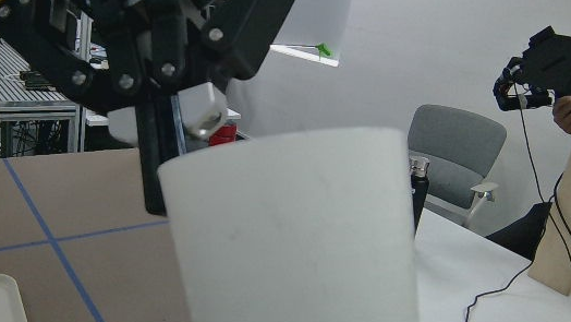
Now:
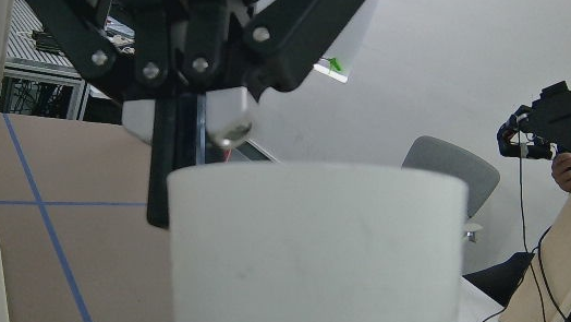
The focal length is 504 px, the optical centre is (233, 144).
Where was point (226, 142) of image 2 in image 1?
moved
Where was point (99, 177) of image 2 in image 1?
[107, 204]
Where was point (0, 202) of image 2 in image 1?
[13, 247]
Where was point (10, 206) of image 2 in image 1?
[23, 249]
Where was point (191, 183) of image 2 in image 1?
moved
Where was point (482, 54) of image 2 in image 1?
[466, 13]
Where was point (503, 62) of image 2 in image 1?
[489, 18]
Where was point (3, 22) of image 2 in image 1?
out of view
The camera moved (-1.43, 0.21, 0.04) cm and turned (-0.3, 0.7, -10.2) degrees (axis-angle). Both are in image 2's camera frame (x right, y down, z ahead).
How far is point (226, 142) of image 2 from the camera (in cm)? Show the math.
In image 1: it moved, so can't triangulate
Estimated depth ≈ 16.7 cm
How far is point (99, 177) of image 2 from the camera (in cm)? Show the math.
In image 1: (107, 204)
Lens distortion: small
With the camera's turn undone = (107, 204) rotated by (0.3, -0.7, 10.2) degrees = (92, 178)
Disparity in x = 92 - 99 = -7 px, too small to triangulate
Estimated depth ≈ 100.0 cm
